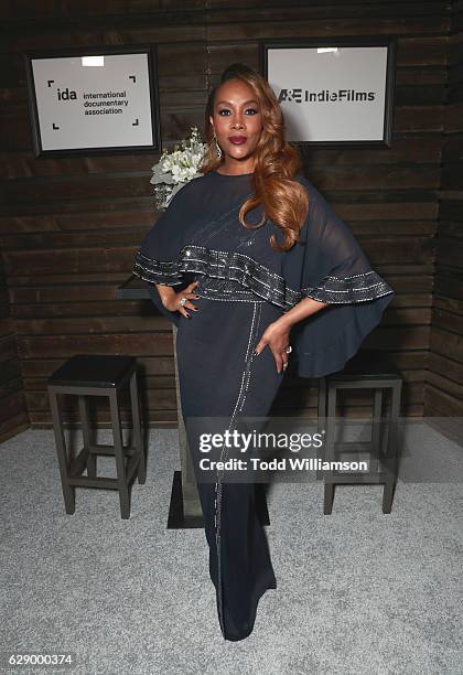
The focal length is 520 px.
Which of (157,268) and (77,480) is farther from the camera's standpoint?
(77,480)

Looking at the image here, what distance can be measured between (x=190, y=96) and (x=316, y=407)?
78.0 inches

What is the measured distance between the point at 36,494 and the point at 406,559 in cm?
178

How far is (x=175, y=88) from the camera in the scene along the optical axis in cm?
283

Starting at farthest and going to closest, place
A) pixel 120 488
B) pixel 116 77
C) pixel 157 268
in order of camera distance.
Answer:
pixel 116 77 > pixel 120 488 > pixel 157 268

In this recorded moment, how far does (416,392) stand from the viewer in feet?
11.0

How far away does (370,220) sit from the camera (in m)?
3.04

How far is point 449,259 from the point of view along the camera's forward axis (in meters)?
3.00

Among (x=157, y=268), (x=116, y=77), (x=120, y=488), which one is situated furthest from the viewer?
(x=116, y=77)

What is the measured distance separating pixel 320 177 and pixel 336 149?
17cm

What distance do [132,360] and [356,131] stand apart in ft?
5.75

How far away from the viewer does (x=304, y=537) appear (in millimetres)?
2270

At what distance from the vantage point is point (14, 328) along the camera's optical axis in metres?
3.24

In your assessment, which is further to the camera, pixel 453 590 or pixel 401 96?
pixel 401 96

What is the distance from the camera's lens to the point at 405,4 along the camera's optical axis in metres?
2.74

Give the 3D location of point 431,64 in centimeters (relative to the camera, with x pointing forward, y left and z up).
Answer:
(282, -109, 148)

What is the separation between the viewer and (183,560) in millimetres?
2141

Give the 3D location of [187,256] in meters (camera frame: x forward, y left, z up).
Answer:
(1.62, 0.14, 0.25)

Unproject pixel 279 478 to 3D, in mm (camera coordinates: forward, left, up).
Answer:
(2744, -253, -742)

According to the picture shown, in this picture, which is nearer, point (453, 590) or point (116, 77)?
point (453, 590)

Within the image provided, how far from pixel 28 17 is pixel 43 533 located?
2621 mm

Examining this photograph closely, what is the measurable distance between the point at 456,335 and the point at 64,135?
2506mm

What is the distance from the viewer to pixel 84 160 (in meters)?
2.95
